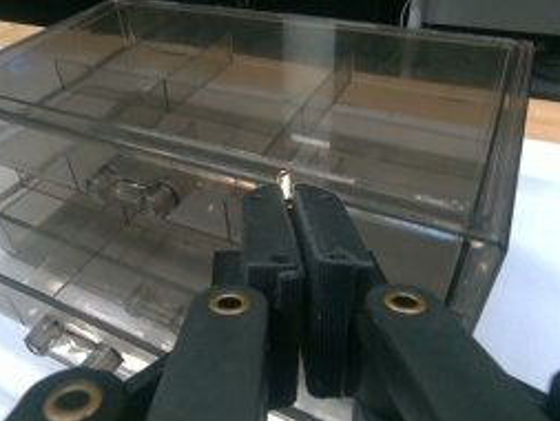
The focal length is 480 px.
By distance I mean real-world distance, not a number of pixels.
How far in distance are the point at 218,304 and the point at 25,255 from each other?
0.616ft

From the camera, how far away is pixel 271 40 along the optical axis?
0.796 feet

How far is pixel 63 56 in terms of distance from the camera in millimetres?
238

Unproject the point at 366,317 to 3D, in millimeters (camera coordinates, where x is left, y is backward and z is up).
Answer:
(-12, -71, -15)

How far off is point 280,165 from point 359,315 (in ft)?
0.247

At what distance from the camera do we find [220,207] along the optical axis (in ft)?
0.516

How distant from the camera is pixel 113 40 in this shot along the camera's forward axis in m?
0.264

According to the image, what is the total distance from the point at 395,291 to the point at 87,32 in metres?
0.244

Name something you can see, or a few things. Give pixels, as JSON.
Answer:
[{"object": "clear knob", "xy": [131, 193]}]

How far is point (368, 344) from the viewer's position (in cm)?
7.1

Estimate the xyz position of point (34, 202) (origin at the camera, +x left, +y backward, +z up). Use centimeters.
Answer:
(11.5, -21.4, 0.4)

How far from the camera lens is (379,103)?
225mm

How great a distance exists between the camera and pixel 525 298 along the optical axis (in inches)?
9.51

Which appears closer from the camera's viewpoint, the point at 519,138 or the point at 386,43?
the point at 519,138

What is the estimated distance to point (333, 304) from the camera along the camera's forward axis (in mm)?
76

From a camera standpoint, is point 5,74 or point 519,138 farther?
point 5,74

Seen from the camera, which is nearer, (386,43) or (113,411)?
(113,411)

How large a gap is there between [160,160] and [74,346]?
6.7 centimetres
